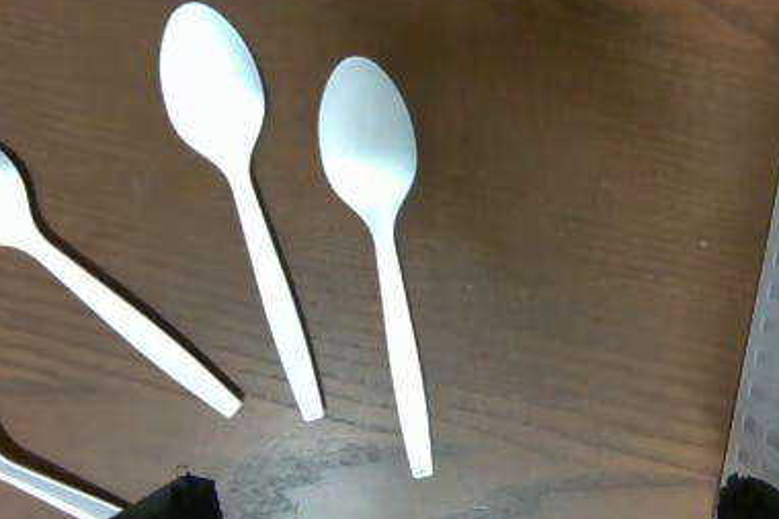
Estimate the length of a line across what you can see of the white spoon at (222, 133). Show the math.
Physical span ≈ 14.1 cm
Opposite edges: (190, 3), (277, 351)
Apparent span = √((277 - 190)² + (351 - 3)²) = 359 px
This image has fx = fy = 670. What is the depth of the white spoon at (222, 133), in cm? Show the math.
Depth = focal length × physical span / apparent span = 670 × 14.1 / 359 = 26.3 cm
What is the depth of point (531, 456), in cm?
27.8
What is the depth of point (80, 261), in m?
0.261
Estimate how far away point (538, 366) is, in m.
0.276
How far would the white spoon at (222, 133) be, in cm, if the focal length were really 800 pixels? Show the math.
Depth = focal length × physical span / apparent span = 800 × 14.1 / 359 = 31.4 cm
